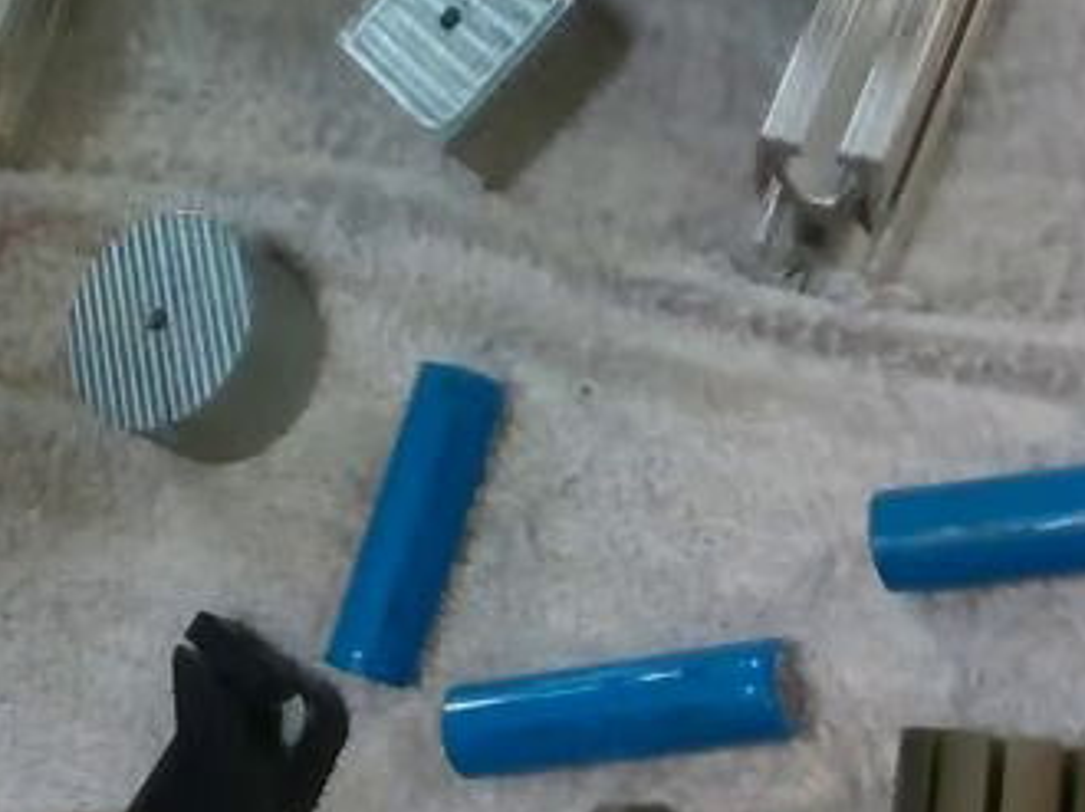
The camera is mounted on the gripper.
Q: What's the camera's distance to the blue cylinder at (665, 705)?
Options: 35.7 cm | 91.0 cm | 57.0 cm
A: 35.7 cm
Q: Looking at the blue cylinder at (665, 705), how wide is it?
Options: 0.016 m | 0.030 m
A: 0.016 m
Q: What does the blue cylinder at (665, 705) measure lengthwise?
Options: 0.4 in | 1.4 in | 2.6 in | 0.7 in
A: 2.6 in
